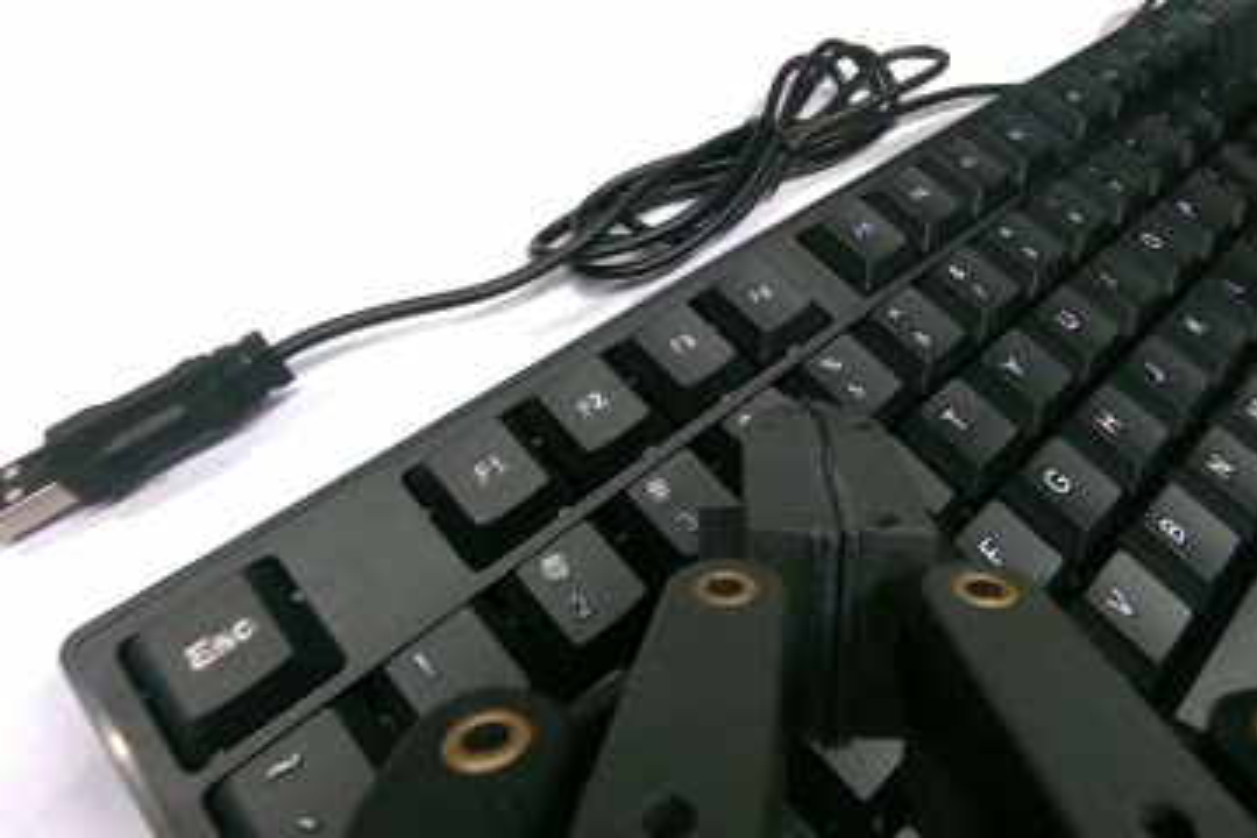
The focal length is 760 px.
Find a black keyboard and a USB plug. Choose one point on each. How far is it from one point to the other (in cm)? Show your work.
Black keyboard: at (1133, 295), depth ~ 15.5 cm
USB plug: at (116, 445), depth ~ 11.5 cm
Difference in the image plane ~ 17.8 cm
Depth difference = 15.5 - 11.5 = 4.0 cm
Distance = sqrt(difference in the image plane**2 + depth difference**2) = sqrt(17.8**2 + 4.0**2) = 18.2 cm
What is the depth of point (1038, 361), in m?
0.140
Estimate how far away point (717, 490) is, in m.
0.114
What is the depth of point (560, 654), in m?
0.100
